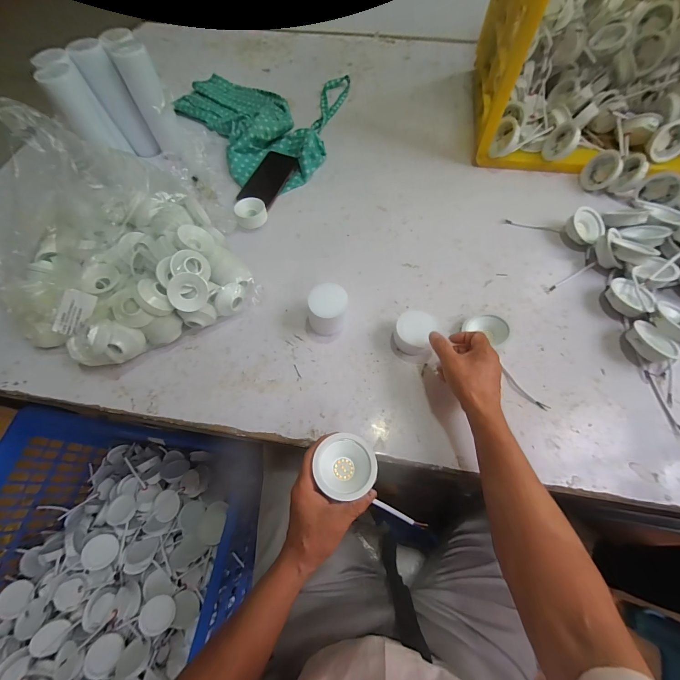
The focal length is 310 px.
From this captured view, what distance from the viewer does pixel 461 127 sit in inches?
29.43

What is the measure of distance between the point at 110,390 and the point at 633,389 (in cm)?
78.5

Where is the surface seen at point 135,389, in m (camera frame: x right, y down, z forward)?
(-0.318, 0.077, 0.484)

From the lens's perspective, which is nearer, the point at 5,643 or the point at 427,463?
the point at 427,463

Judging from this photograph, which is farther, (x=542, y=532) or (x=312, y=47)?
(x=312, y=47)

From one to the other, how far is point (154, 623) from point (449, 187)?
1173 millimetres

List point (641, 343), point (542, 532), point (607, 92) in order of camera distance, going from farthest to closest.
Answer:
point (607, 92), point (641, 343), point (542, 532)

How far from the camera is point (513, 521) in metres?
0.32

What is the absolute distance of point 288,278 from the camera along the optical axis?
57.4 cm

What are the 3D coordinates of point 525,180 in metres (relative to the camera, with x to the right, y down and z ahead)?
(0.393, -0.337, 0.661)

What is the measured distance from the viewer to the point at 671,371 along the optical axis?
46.8 centimetres

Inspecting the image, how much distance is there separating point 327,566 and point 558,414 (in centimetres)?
39.9

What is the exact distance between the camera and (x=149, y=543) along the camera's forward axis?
30.80 inches

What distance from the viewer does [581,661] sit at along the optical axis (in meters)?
0.25

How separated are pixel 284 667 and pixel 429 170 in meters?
0.86

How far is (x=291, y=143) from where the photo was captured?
28.38 inches

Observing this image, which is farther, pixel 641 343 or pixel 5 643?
pixel 5 643

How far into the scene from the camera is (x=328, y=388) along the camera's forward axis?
47.8 centimetres

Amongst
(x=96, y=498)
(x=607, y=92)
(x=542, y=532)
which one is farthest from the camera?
(x=96, y=498)

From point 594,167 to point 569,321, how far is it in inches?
14.98

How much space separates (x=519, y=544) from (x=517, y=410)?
194 mm

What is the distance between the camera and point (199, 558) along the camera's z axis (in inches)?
30.38

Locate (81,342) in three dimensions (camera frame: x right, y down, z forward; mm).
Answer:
(-371, 4, 449)
